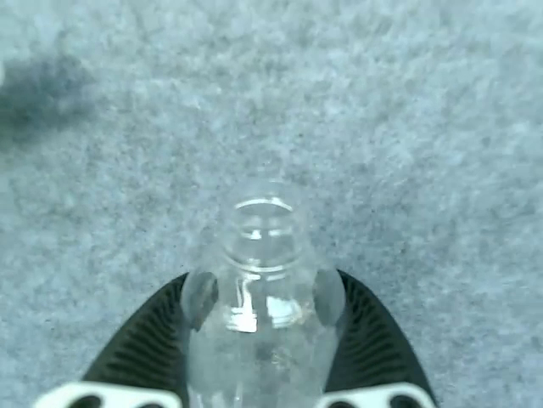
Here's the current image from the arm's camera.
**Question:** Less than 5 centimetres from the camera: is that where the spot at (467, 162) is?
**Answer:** No

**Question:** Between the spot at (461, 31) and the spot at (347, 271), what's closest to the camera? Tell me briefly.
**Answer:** The spot at (461, 31).

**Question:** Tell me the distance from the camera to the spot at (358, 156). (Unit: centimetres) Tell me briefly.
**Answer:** The spot at (358, 156) sits about 12.2 centimetres away.

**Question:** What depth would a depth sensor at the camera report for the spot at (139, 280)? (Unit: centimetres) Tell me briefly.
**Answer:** About 14.4 centimetres.

